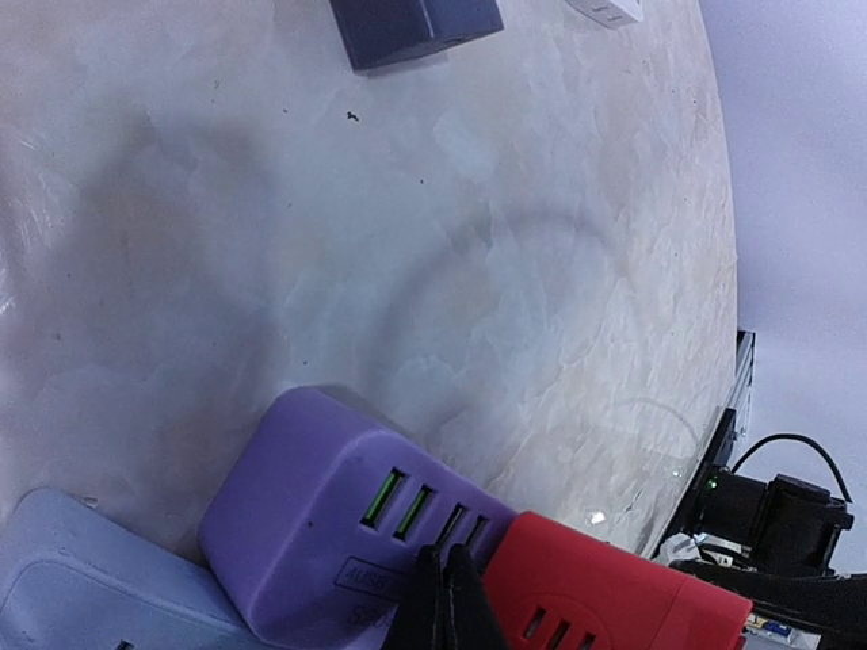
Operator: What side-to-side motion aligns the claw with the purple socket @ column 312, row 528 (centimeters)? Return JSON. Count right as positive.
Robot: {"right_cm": -2.3}
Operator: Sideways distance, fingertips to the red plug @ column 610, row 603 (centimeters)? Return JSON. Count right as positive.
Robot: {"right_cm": 3.5}
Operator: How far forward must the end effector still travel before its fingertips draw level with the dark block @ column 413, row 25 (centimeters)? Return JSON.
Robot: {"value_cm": 3.7}
